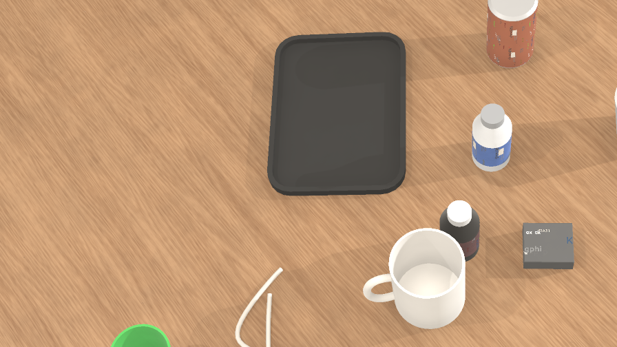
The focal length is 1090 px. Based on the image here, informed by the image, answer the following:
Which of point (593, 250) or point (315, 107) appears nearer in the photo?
point (593, 250)

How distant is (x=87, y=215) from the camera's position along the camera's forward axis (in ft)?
4.995

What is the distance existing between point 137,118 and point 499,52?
52.6cm

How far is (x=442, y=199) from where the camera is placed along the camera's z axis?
1464 millimetres

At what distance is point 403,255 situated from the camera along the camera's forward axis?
1367mm

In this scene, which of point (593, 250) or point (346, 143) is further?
point (346, 143)

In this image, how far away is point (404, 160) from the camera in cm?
148.2

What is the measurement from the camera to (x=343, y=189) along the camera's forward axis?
1.474 metres

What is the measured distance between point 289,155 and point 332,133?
2.66 inches

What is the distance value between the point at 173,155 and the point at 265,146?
0.432ft

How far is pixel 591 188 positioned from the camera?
56.82 inches

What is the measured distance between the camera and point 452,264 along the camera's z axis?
1385 millimetres

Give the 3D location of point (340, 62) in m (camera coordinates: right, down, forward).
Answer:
(0.046, -0.161, 1.582)

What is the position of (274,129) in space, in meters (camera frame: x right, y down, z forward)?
(-0.048, -0.061, 1.531)

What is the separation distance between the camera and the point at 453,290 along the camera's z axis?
4.244ft

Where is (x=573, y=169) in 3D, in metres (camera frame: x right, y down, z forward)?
(0.355, -0.006, 1.459)

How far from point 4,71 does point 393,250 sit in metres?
0.701

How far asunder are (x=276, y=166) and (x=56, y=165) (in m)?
0.321

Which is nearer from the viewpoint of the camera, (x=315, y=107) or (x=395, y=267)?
(x=395, y=267)

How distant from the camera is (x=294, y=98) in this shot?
1564mm

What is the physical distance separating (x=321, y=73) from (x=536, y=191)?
1.158 ft
